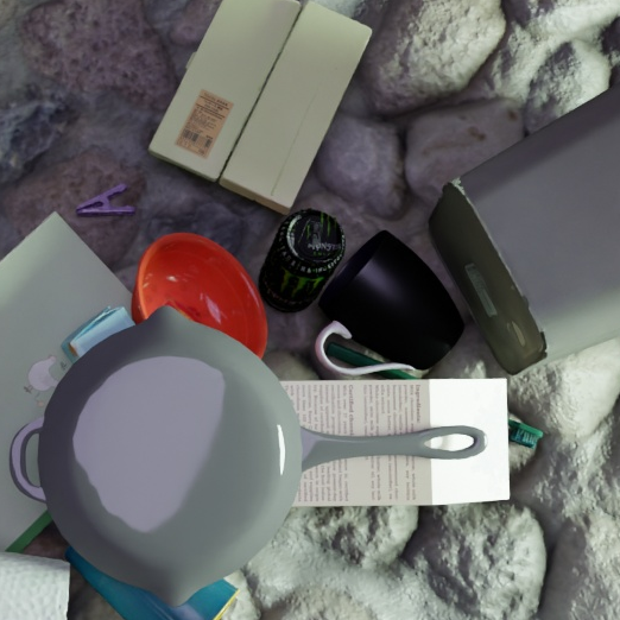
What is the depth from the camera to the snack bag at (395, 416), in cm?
85.7
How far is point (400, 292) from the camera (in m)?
0.842
